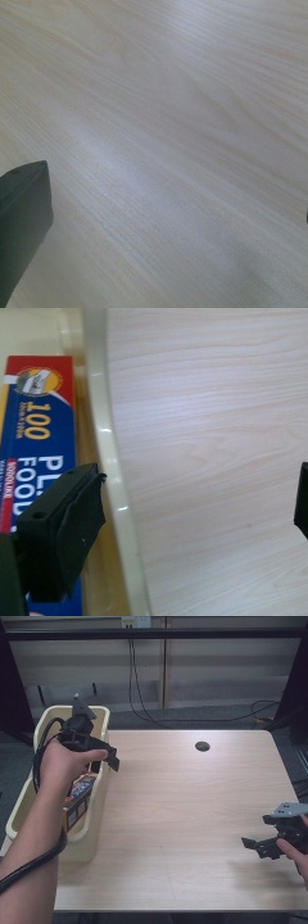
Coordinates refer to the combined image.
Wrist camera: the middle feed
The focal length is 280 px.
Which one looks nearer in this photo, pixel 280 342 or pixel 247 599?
pixel 247 599

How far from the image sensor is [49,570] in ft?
0.231

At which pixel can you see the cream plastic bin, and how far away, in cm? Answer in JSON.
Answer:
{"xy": [104, 430], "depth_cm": 15.6}

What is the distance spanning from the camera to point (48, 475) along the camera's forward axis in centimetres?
17.6

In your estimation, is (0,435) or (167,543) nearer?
(0,435)

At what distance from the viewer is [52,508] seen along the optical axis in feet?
0.236

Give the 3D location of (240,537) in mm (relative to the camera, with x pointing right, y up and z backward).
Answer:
(103, -89, -325)

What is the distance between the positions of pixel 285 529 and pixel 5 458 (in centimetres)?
31.5

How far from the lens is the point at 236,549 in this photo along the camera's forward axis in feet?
1.060

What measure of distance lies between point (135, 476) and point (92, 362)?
0.172 meters

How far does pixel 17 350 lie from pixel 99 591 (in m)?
0.254

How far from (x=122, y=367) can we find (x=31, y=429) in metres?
0.146

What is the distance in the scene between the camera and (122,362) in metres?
0.305

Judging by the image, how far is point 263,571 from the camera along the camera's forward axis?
329 millimetres

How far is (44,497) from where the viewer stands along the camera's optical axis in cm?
7.8

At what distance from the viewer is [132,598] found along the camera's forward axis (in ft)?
0.453

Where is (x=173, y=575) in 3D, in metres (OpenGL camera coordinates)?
(0.022, -0.125, -0.305)

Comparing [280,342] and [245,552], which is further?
[280,342]
